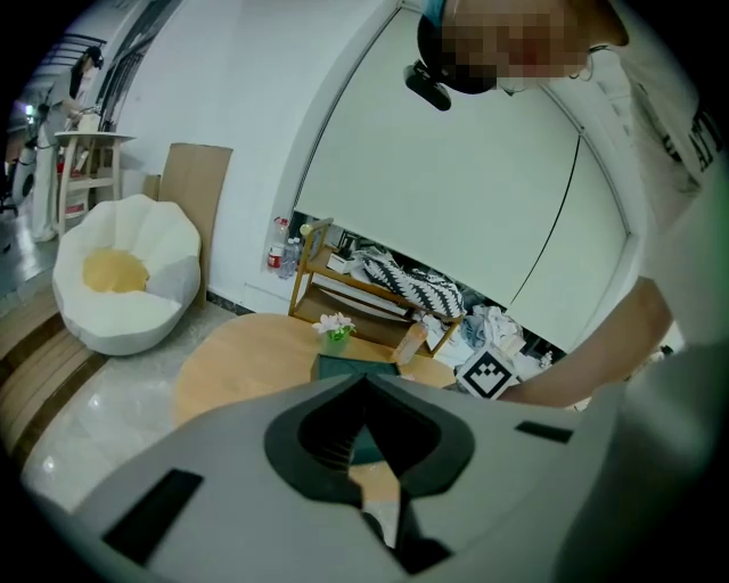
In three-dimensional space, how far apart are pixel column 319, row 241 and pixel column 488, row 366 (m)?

0.744m

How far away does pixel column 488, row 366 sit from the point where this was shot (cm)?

19.5cm

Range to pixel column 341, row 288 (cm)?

111.0cm

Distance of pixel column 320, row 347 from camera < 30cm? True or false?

false

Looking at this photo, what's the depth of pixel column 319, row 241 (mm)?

750mm

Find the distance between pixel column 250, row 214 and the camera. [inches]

29.9in

